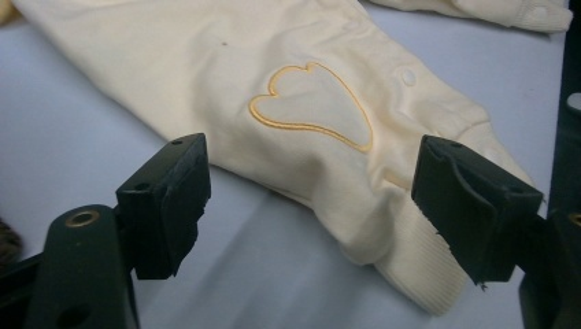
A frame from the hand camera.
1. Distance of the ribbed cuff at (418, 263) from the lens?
9.9 centimetres.
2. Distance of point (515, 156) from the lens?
15.2 centimetres.
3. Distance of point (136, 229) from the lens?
6.9 centimetres.
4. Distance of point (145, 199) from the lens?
6.8 centimetres.
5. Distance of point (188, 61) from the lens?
15.1 centimetres.
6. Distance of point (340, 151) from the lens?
10.3 centimetres.
